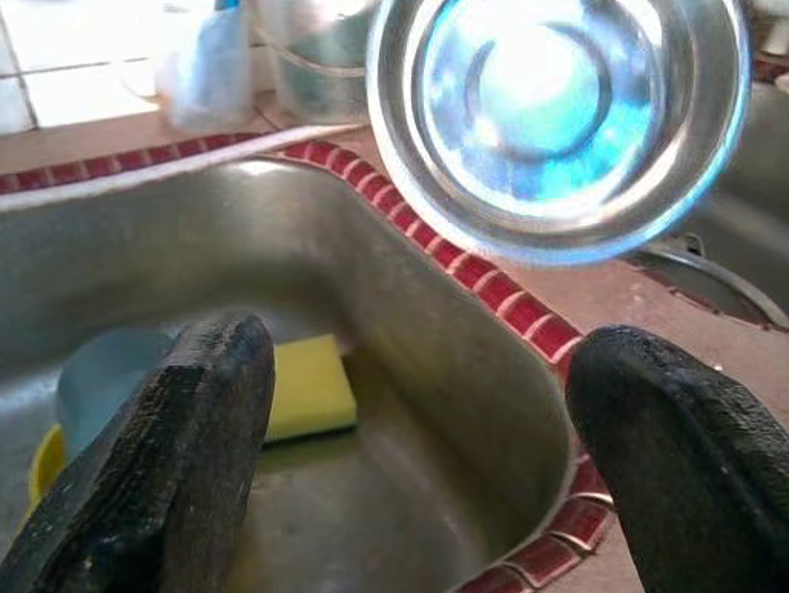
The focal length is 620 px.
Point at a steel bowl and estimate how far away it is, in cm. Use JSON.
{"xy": [561, 69], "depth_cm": 26.7}
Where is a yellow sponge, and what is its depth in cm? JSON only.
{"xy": [315, 403], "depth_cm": 40.4}
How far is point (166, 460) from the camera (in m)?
0.064
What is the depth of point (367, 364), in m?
0.438
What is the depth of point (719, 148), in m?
0.237
